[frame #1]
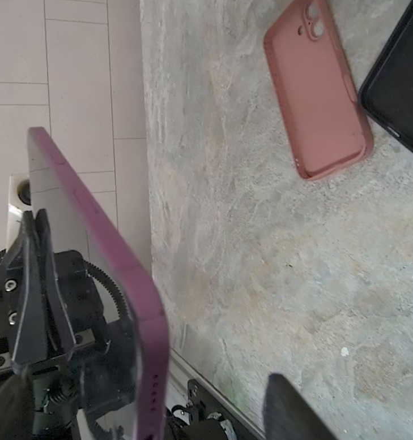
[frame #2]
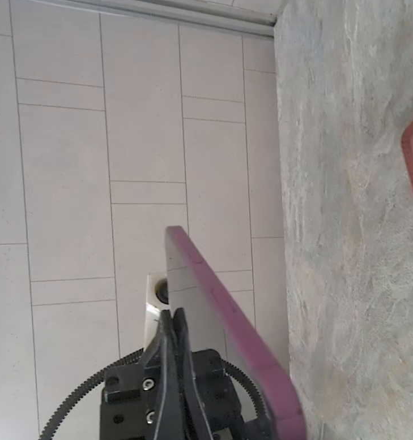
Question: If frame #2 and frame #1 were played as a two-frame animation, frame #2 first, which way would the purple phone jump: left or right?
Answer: left

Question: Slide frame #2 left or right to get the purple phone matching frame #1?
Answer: left

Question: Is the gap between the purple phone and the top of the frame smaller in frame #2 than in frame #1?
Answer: no

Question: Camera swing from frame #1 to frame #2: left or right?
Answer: left

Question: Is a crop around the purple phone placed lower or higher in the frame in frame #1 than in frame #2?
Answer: higher

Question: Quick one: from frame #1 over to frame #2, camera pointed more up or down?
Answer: up

